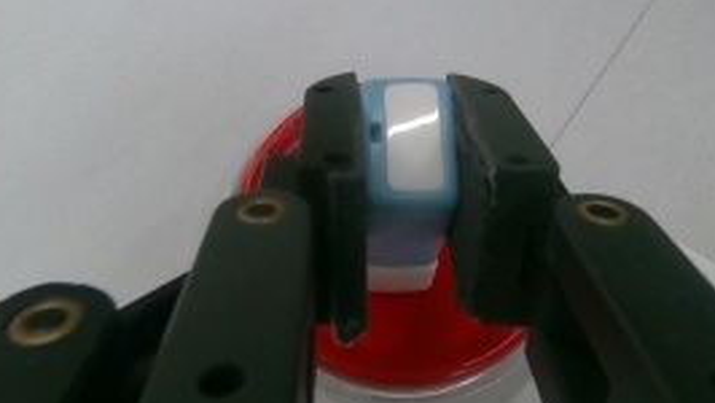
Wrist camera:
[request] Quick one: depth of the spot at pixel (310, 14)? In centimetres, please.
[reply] About 17.9 cm.
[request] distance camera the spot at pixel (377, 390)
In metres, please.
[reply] Roughly 0.121 m.
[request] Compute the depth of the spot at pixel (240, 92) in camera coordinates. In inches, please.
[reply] I'd estimate 6.6 in.
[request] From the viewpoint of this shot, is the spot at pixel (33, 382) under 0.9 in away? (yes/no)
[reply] no
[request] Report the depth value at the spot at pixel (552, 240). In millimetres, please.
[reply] Roughly 78 mm.
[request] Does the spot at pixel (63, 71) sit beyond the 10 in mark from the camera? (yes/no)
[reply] no
